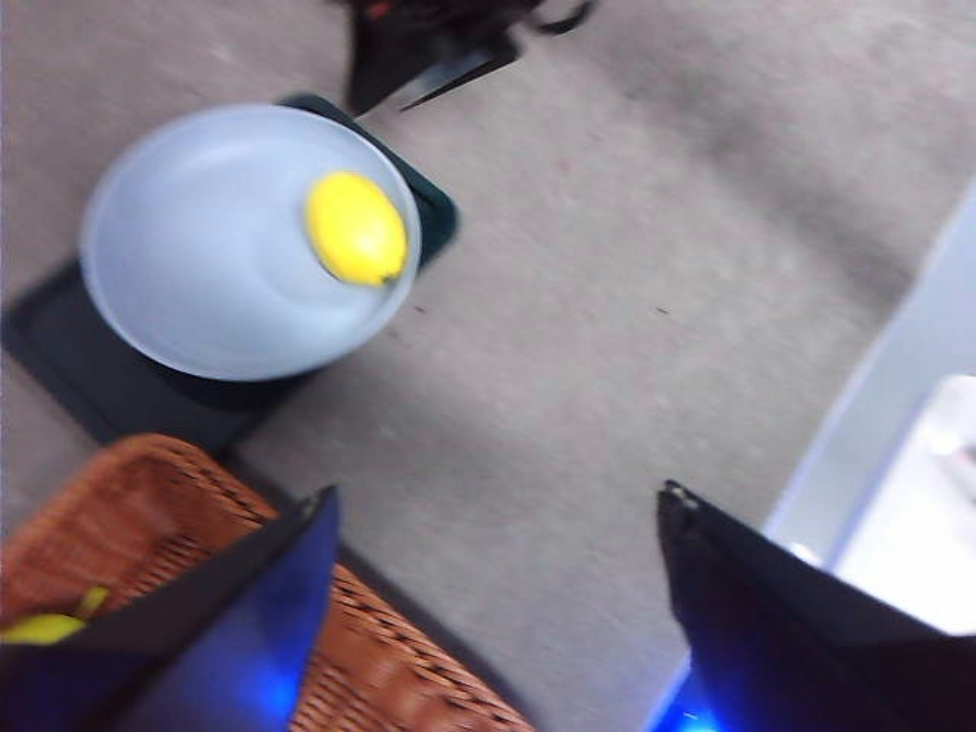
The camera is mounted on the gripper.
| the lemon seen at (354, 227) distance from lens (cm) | 42.2 |
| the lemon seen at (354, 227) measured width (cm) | 5.9 |
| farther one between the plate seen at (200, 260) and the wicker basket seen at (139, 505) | plate |
